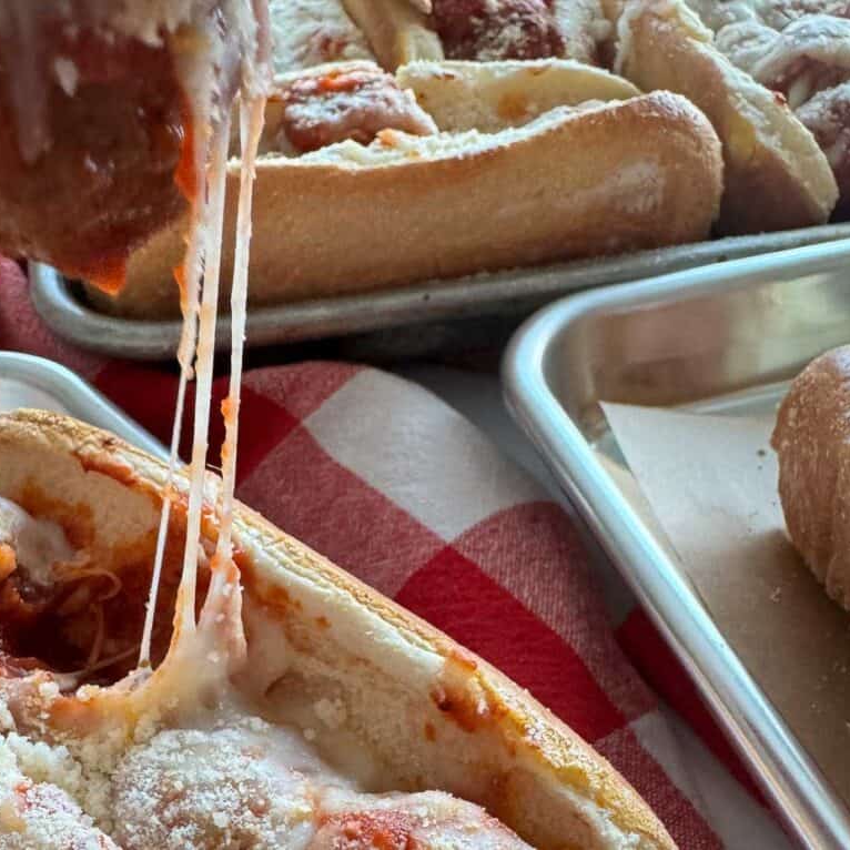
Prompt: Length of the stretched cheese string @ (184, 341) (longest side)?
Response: Around 9.6 cm long.

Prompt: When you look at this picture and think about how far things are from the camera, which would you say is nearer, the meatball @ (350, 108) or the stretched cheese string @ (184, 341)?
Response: The closer one is the stretched cheese string.

